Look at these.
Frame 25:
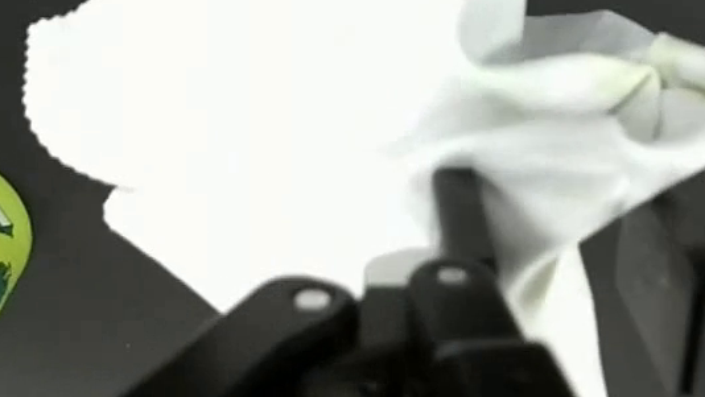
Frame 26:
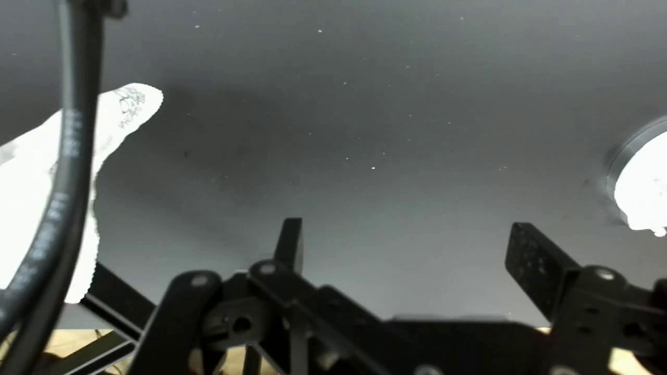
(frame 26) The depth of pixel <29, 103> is 42 cm.
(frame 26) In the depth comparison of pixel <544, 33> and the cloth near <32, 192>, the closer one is the cloth near <32, 192>.
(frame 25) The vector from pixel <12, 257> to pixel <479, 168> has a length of 33 cm.
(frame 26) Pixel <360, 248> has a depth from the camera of 58 cm.
